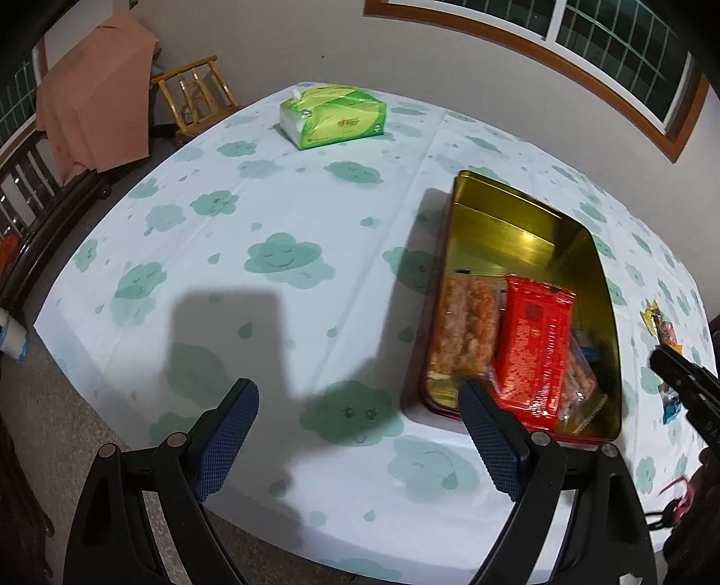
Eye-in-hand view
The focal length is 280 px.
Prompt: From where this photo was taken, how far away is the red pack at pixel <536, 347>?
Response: 6.2 inches

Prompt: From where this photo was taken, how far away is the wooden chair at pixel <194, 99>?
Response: 39.3 inches

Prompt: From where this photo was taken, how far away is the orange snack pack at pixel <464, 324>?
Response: 6.6 inches

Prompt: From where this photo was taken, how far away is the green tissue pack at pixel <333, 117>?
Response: 12.1 inches

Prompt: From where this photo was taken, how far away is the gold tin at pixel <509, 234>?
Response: 10.7 inches

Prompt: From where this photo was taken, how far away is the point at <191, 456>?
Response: 2.4 inches

